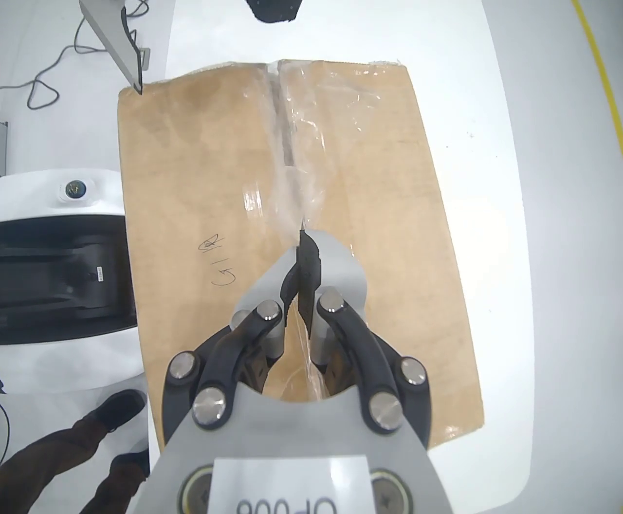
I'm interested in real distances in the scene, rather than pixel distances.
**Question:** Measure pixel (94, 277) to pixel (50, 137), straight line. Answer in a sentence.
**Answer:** In the real scene, pixel (94, 277) and pixel (50, 137) are separated by 70.0 cm, point to point.

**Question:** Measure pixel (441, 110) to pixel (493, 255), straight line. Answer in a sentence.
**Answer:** In the real scene, pixel (441, 110) and pixel (493, 255) are separated by 26.3 cm, point to point.

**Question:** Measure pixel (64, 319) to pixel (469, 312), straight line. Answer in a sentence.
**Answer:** In the real scene, pixel (64, 319) and pixel (469, 312) are separated by 91.0 cm, point to point.

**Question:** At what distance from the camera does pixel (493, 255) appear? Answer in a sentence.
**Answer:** In camera coordinates, pixel (493, 255) has a depth of 36.8 cm.

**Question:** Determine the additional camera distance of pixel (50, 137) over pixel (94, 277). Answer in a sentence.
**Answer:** Taking pixel (94, 277) as the reference, pixel (50, 137) is farther away by 22.4 cm.

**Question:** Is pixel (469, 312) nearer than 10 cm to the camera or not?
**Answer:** nope

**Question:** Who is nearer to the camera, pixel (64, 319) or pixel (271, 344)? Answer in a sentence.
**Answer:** Between pixel (64, 319) and pixel (271, 344), the one that comes first in depth is pixel (271, 344).

